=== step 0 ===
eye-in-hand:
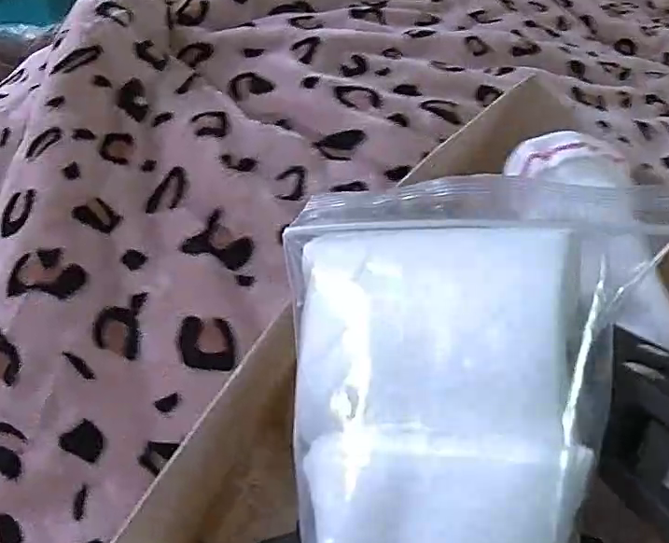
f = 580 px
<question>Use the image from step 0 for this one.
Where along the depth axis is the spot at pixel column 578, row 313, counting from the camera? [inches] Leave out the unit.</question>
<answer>3.3</answer>
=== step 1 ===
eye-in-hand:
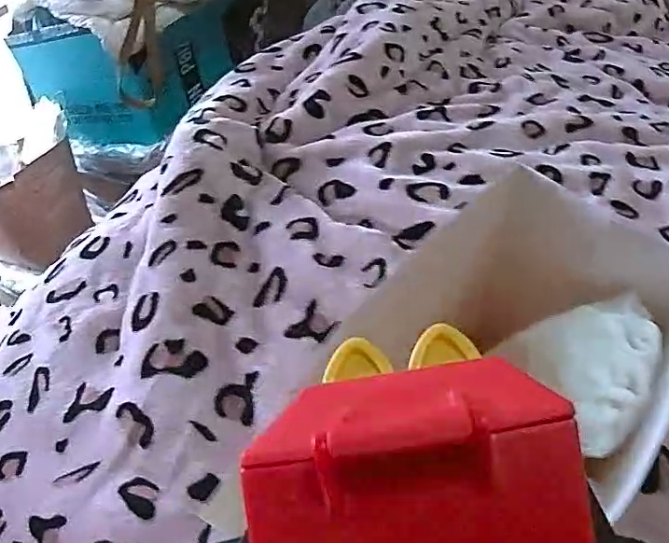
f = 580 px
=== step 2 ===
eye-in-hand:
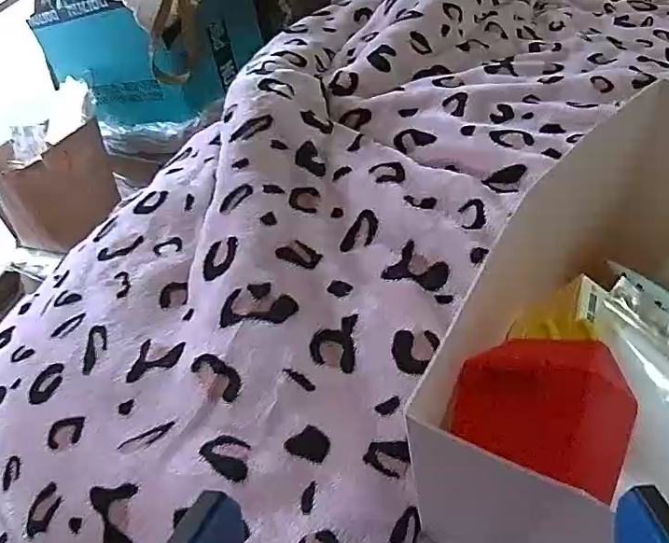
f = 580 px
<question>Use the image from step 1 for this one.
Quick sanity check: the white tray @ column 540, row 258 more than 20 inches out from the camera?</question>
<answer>No</answer>
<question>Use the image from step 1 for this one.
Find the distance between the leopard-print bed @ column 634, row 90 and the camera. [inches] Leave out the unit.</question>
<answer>25.4</answer>
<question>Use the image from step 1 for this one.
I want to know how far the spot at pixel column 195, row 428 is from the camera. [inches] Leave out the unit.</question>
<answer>14.4</answer>
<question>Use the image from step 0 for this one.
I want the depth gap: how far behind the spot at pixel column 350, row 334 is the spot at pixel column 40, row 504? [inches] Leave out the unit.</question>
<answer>5.8</answer>
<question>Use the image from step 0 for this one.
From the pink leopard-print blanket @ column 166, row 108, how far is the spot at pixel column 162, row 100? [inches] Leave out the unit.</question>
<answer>0.5</answer>
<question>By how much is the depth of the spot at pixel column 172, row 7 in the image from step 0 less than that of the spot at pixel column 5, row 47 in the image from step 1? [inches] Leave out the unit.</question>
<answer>24.4</answer>
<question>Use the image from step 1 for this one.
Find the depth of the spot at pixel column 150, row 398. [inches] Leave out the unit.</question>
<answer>15.0</answer>
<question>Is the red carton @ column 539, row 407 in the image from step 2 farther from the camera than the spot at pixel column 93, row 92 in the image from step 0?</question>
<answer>No</answer>
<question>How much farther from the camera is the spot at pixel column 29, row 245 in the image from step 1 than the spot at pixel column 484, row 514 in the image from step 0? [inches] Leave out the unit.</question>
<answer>38.3</answer>
